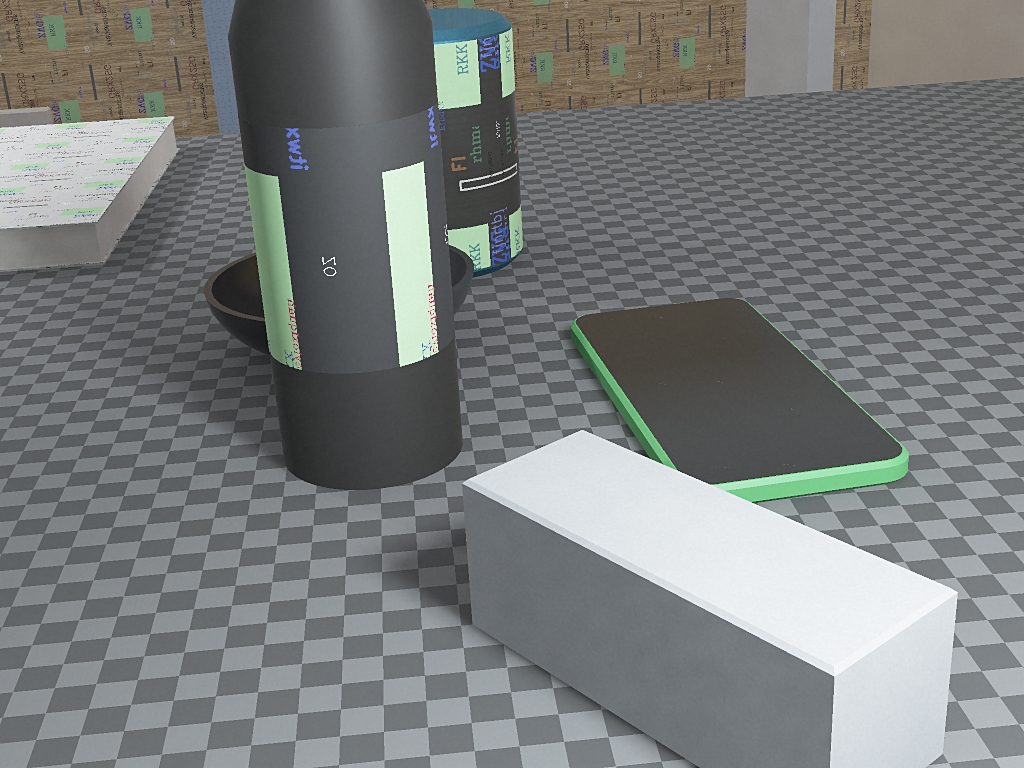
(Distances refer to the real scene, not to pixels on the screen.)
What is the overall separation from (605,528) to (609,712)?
4.5 centimetres

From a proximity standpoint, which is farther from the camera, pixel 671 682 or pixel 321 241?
pixel 321 241

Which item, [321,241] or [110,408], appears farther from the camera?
[110,408]

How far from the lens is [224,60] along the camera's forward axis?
10.243ft

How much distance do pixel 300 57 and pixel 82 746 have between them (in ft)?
0.618

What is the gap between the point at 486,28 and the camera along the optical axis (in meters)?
0.572

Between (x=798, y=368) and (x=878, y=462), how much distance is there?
0.244 feet

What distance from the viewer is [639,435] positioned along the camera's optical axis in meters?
0.442

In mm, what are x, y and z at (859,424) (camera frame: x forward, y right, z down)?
(432, 111, 13)

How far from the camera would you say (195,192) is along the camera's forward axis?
77.1 cm

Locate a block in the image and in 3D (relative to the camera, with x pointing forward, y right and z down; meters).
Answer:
[707,613], at (0.278, 0.040, 0.047)

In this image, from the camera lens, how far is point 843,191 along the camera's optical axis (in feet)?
2.314

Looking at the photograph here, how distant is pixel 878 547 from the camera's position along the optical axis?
0.378m

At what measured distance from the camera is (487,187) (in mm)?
593

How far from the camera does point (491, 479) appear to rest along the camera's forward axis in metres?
0.333

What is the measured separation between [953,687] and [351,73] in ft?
0.735

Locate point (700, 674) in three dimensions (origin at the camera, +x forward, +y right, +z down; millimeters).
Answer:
(285, 40, 61)
